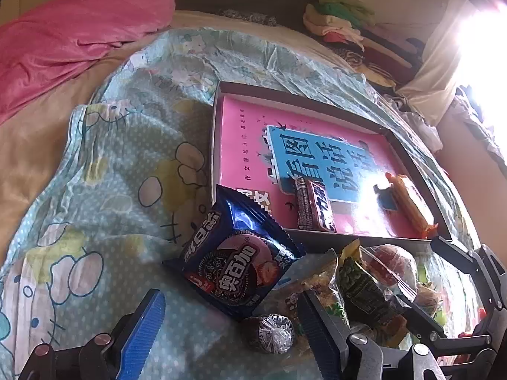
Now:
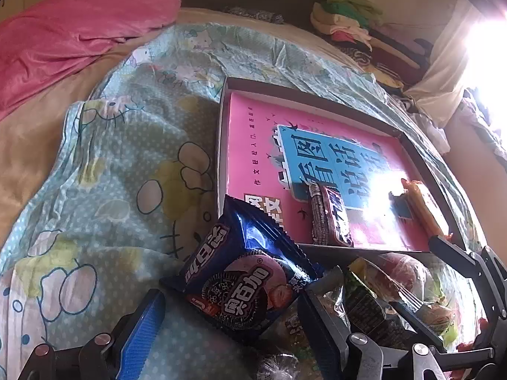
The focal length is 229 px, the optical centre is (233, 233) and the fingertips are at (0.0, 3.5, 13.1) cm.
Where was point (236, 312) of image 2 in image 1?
[230, 288]
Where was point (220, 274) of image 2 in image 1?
[214, 252]
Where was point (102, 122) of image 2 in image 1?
[105, 125]
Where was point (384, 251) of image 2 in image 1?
[372, 240]
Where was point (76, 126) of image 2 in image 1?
[80, 128]
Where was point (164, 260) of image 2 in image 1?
[165, 245]
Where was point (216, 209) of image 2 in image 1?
[210, 201]
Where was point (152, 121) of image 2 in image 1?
[151, 123]
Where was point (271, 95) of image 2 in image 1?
[262, 97]
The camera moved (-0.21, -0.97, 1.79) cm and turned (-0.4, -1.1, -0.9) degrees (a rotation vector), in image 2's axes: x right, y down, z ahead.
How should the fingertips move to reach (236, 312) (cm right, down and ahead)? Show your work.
In image 1: (230, 288)
Lens distortion: small
Without the rotation = (230, 288) rotated by (0.4, 1.1, 0.9) degrees = (234, 286)
Shift in y = 286 − 312 = -26 px
Pixels from centre = 286 − 233 = 53 px
Depth = (focal length × move down − pixels from centre × move ahead) ÷ shift = (229 × (-0.97) − 53 × 1.79) ÷ (-26) = (-222.13 − 94.87) ÷ (-26) = -317 ÷ (-26) = 12.2 cm
Right of the camera ≈ 0.2 cm
Down from the camera ≈ 4.4 cm
From the fingertips = (right, down, depth) − fingertips = (0.2, 4.4, 12.2) − (0.0, 3.5, 13.1) = (0.2, 0.9, -0.9) cm
Is that point where the fingertips would close? yes
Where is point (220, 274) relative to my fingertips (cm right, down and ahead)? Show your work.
In image 1: (214, 252)
Lens distortion: small
Without the rotation = (214, 252) rotated by (0.4, 1.1, 0.9) degrees = (218, 250)
Shift in y = 250 − 274 = -24 px
Pixels from centre = 250 − 233 = 17 px
Depth = (focal length × move down − pixels from centre × move ahead) ÷ shift = (229 × (-0.97) − 17 × 1.79) ÷ (-24) = (-222.13 − 30.43) ÷ (-24) = -252.56 ÷ (-24) = 10.5 cm
Right of the camera = (x − centre x) × depth ÷ focal length = (220 − 233) × 10.5 ÷ 229 = -0.6 cm
Down from the camera = (y − centre y) × depth ÷ focal length = (274 − 233) × 10.5 ÷ 229 = 1.9 cm
From the fingertips = (right, down, depth) − fingertips = (-0.6, 1.9, 10.5) − (0.0, 3.5, 13.1) = (-0.6, -1.6, -2.6) cm
Is that point where the fingertips would close? no
